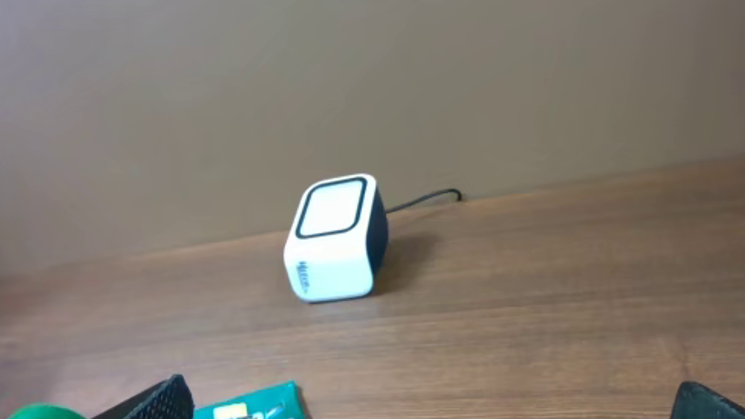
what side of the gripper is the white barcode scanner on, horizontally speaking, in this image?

Left.

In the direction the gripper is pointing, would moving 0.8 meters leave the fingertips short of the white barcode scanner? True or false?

False.

